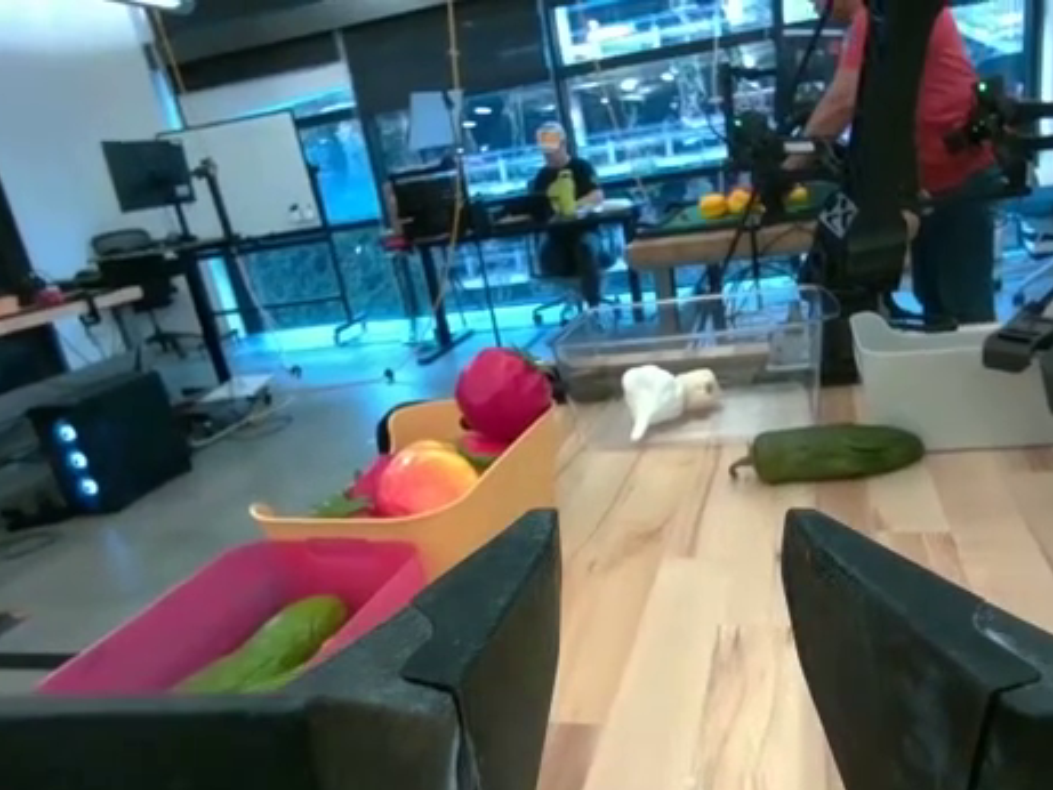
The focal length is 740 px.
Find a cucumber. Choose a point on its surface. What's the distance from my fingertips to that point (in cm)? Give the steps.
Where the fingertips would meet: pixel (672, 548), depth ≈ 11.0 cm
Cucumber: pixel (821, 453), depth ≈ 53.6 cm
Forward = object depth - fingertip depth = 53.6 - 11.0 = 42.6 cm
Right of the fingertips ≈ 14.8 cm
Down from the fingertips ≈ 0.6 cm
Distance = sqrt(forward^2 + right^2 + down^2) = sqrt(42.6^2 + 14.8^2 + 0.6^2) = 45.1 cm
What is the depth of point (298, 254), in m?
4.521
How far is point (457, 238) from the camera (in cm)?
403.8
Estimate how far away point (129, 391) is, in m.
3.400
